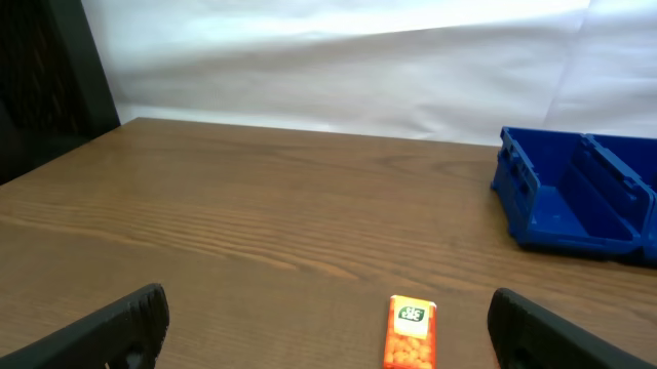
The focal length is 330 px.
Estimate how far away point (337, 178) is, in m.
0.490
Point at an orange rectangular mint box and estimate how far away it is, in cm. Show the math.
Position in the image: (409, 354)
Endpoints: (387, 331), (434, 336)
Size in the image = sqrt((434 - 387)^2 + (336 - 331)^2) = 47 px
True size: about 3.6 cm
Depth = focal length * true size / size in the image = 330 * 3.6 / 47 = 25.3 cm
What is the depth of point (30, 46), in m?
0.582
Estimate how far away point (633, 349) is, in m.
0.261
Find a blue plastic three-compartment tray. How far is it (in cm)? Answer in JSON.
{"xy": [573, 185], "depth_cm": 41.0}
